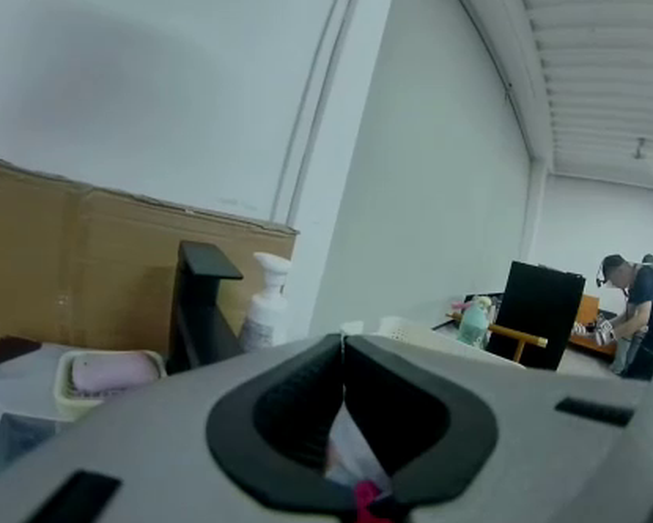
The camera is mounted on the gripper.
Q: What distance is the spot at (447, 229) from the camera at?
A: roughly 125.6 centimeters
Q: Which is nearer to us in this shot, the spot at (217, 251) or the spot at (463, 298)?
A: the spot at (217, 251)
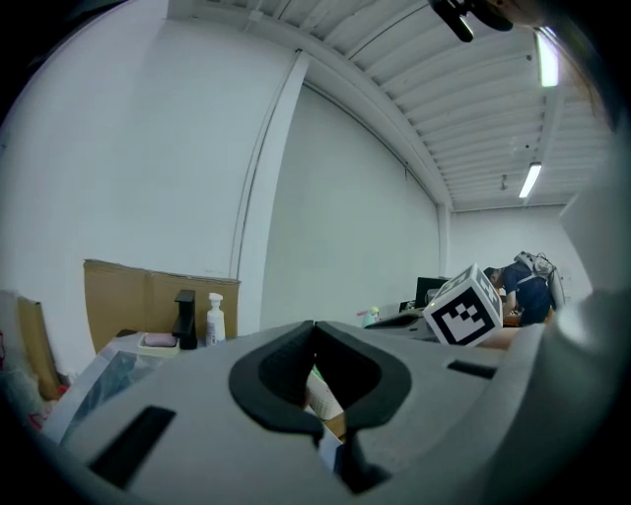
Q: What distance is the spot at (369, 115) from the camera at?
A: roughly 126.1 centimeters
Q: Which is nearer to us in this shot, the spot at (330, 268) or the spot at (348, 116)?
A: the spot at (330, 268)
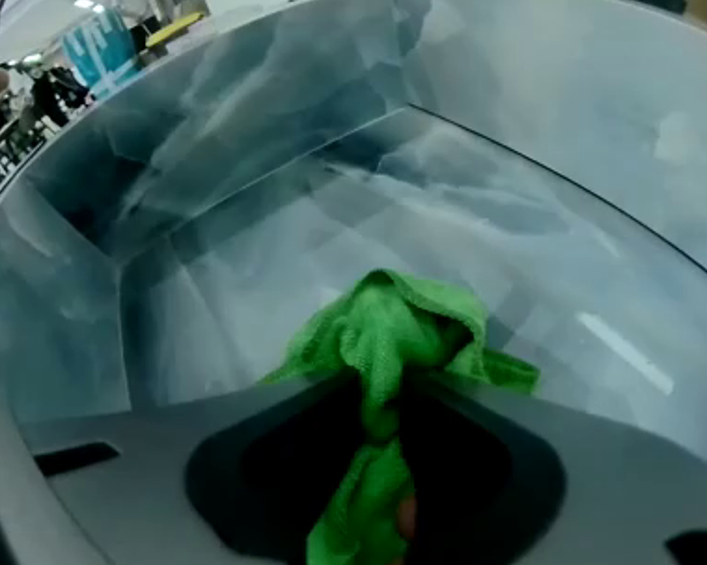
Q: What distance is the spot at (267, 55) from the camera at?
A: roughly 17.0 centimeters
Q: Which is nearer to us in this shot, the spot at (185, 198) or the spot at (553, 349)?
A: the spot at (553, 349)
